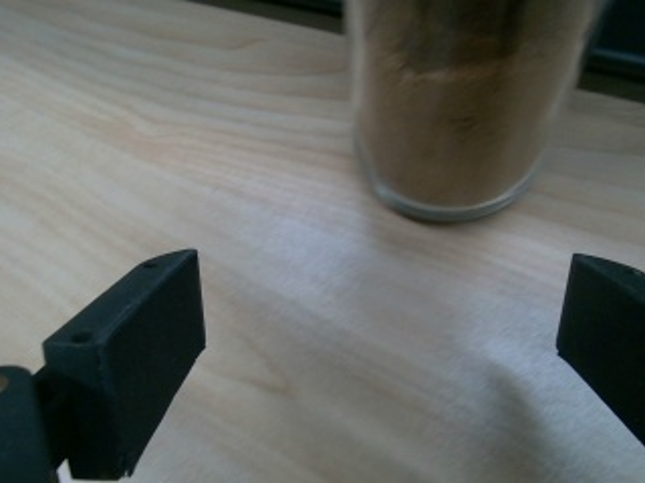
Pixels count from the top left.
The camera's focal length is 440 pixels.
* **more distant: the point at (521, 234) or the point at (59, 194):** The point at (59, 194).
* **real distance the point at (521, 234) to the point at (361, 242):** 4.0 centimeters.
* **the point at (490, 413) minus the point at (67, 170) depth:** -6.5 centimeters.
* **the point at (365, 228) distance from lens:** 11.8 centimeters.
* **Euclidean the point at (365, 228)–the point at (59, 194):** 10.4 centimeters.
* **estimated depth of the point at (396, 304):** 10.5 centimeters.
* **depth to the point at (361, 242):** 11.6 centimeters.
